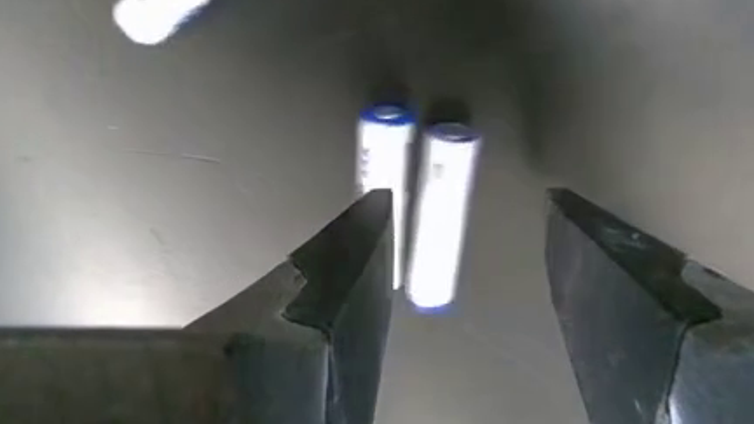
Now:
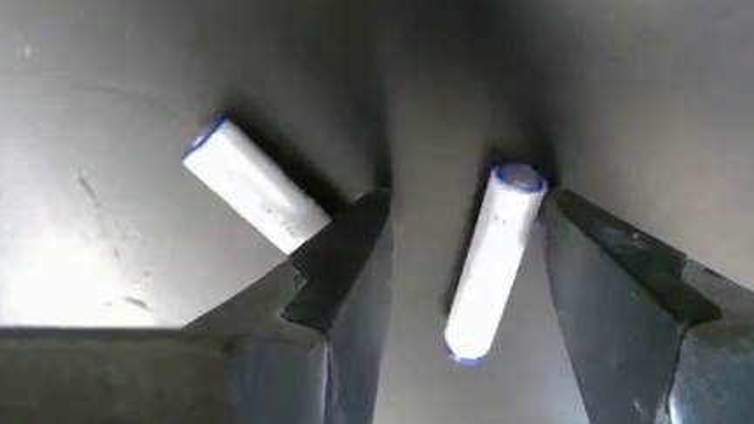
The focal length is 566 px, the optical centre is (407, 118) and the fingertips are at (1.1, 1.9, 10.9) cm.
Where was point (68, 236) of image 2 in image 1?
[139, 278]
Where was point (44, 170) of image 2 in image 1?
[120, 223]
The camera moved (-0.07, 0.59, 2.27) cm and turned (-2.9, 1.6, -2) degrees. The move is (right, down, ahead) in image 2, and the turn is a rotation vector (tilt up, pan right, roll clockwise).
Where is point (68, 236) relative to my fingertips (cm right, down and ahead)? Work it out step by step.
Match in image 1: (139, 278)
Lens distortion: small
With the camera's turn undone = (139, 278) rotated by (2.9, -1.6, 2) degrees = (118, 240)
Parallax in x = 118 - 68 = 50 px
Pixels from centre = 118 - 407 = -289 px
Depth = (focal length * move right - pixels from centre * move ahead) / parallax = (566 * (-0.07) - (-289) * 2.27) / 50 = (-39.62 - (-656.03)) / 50 = 616.41 / 50 = 12.3 cm
Right of the camera = (x - centre x) * depth / focal length = (68 - 407) * 12.3 / 566 = -7.4 cm
Down from the camera = (y - centre y) * depth / focal length = (236 - 118) * 12.3 / 566 = 2.6 cm
Offset = (right, down, depth) - fingertips = (-7.4, 2.6, 12.3) - (1.1, 1.9, 10.9) = (-8.5, 0.7, 1.4) cm
Between the fingers? no
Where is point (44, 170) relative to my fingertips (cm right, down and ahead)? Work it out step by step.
Match in image 1: (120, 223)
Lens distortion: small
With the camera's turn undone = (120, 223) rotated by (2.9, -1.6, 2) degrees = (99, 185)
Parallax in x = 99 - 44 = 55 px
Pixels from centre = 99 - 407 = -308 px
Depth = (focal length * move right - pixels from centre * move ahead) / parallax = (566 * (-0.07) - (-308) * 2.27) / 55 = (-39.62 - (-699.16)) / 55 = 659.54 / 55 = 12.0 cm
Right of the camera = (x - centre x) * depth / focal length = (44 - 407) * 12.0 / 566 = -7.7 cm
Down from the camera = (y - centre y) * depth / focal length = (170 - 118) * 12.0 / 566 = 1.1 cm
Offset = (right, down, depth) - fingertips = (-7.7, 1.1, 12.0) - (1.1, 1.9, 10.9) = (-8.8, -0.8, 1.1) cm
Between the fingers? no
